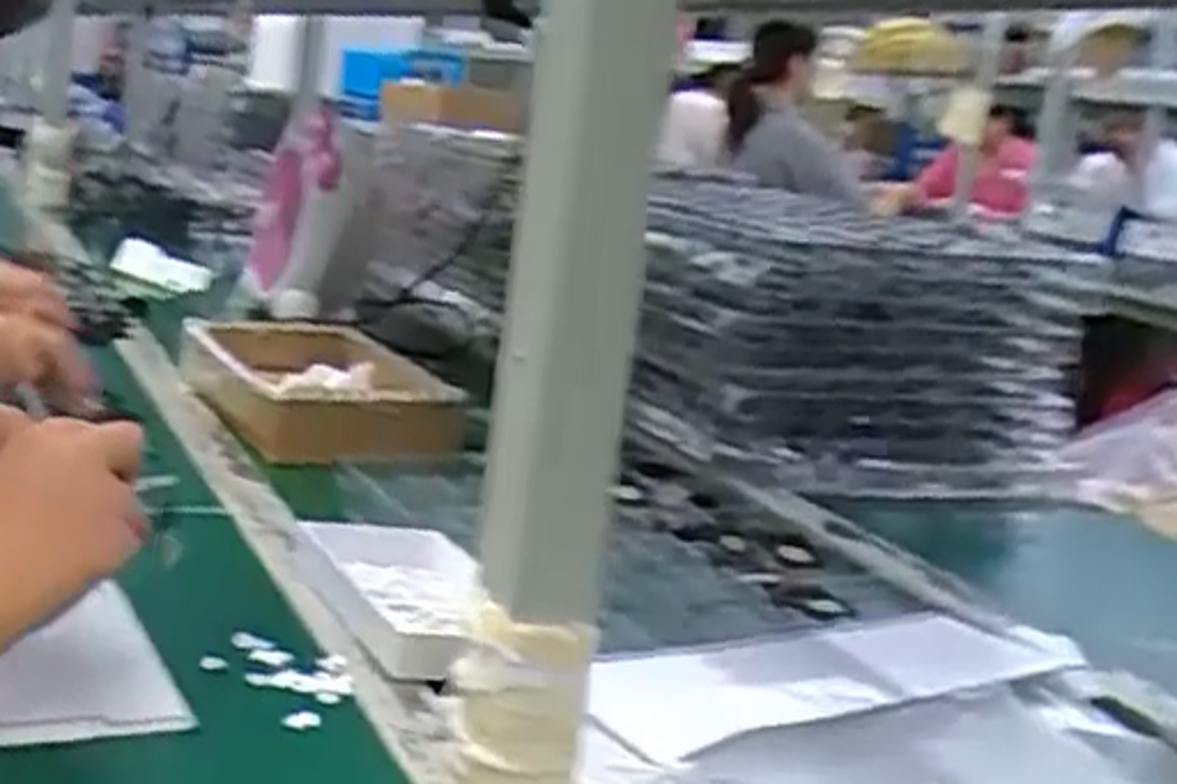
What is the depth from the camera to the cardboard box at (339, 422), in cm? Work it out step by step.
Edges: (189, 386), (466, 399)
Actual size across the line of sight ≈ 25.8 cm
Size in the image = sqrt((466 - 189)^2 + (399 - 386)^2) = 277 px
Focal length ≈ 1420 px
Distance = focal length * actual size / size in the image = 1420 * 25.8 / 277 = 132.3 cm
